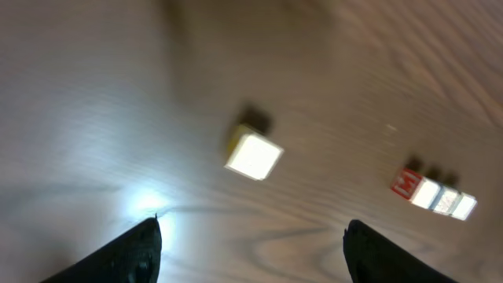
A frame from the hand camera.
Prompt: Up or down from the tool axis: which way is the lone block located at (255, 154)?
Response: down

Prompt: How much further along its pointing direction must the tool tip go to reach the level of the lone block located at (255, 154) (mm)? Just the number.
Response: 100

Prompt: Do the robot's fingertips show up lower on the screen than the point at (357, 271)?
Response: no

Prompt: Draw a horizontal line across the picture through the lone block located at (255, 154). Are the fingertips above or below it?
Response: below

